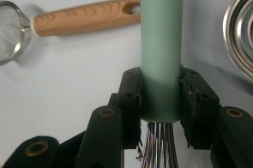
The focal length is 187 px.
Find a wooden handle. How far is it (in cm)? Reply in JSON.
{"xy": [85, 17], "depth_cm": 15.6}
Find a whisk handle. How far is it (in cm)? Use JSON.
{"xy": [161, 37], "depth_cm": 8.8}
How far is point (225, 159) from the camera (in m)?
0.07
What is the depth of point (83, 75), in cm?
17.3
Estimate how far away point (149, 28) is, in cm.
8.9
